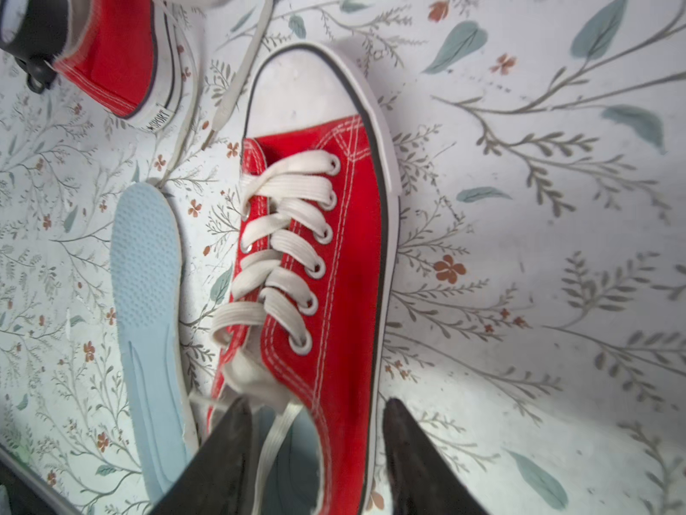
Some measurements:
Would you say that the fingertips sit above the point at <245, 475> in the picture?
yes
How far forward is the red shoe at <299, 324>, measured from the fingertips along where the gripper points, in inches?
0.9
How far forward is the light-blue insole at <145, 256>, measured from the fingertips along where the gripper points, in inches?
6.0
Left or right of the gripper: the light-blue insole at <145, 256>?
left
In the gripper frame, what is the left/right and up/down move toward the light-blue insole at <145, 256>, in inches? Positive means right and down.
(-5.8, 0.9)
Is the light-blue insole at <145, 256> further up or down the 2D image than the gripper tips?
up
